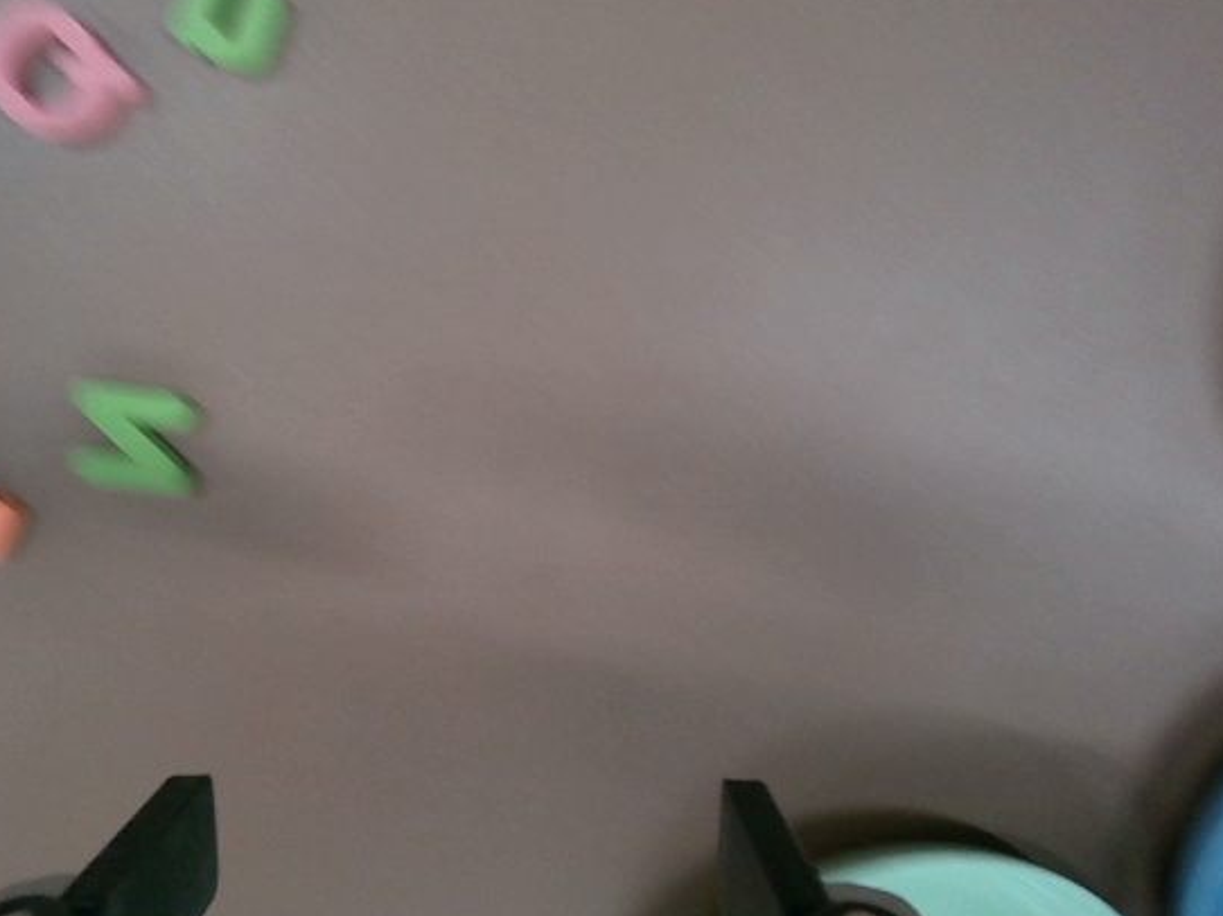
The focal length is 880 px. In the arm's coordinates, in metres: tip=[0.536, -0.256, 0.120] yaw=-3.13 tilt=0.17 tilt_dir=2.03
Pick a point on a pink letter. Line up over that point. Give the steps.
Pink letter: at (25, 28)
Where the gripper would land: (460, 597)
Gap right in the picture ≈ -0.109 m
Gap up in the picture ≈ 0.169 m
Picture right, in the arm's axes = (cos(yaw), sin(yaw)) = (cos(-3.13), sin(-3.13)) = (-1.000, -0.012)
Picture up, in the arm's axes = (-sin(yaw), cos(yaw)) = (0.012, -1.000)
Move = gap right · picture right + gap up · picture up = -0.109 · (-1.000, -0.012) + 0.169 · (0.012, -1.000) = (0.111, -0.168) m
Goal = tip + move = (0.536, -0.256) + (0.111, -0.168) = (0.647, -0.424) m
Distance to move = √(0.111² + (-0.168)²) = 0.201 m
Lined up already (within 0.02 m)? 0.201 ≥ 0.02, so no
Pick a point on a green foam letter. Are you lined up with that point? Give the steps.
Green foam letter: at (226, 16)
Where the gripper would land: (460, 597)
Gap right in the picture ≈ -0.057 m
Gap up in the picture ≈ 0.173 m
Picture right, in the arm's axes = (cos(yaw), sin(yaw)) = (cos(-3.13), sin(-3.13)) = (-1.000, -0.012)
Picture up, in the arm's axes = (-sin(yaw), cos(yaw)) = (0.012, -1.000)
Move = gap right · picture right + gap up · picture up = -0.057 · (-1.000, -0.012) + 0.173 · (0.012, -1.000) = (0.059, -0.172) m
Goal = tip + move = (0.536, -0.256) + (0.059, -0.172) = (0.595, -0.428) m
Distance to move = √(0.059² + (-0.172)²) = 0.182 m
Lined up (within 0.02 m)? 0.182 ≥ 0.02, so no
